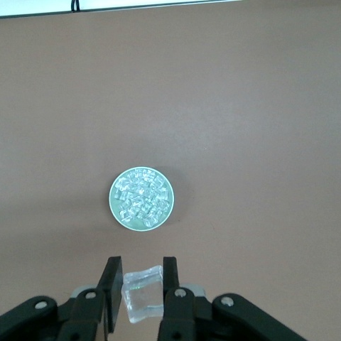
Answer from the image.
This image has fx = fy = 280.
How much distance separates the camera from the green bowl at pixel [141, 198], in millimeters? around 592 mm
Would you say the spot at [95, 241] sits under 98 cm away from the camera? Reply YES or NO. YES
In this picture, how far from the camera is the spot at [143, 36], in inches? around 23.8 in
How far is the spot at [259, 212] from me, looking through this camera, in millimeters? around 637 mm
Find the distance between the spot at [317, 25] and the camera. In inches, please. around 24.7 in
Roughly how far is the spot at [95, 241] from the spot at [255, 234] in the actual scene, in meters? around 0.368 m
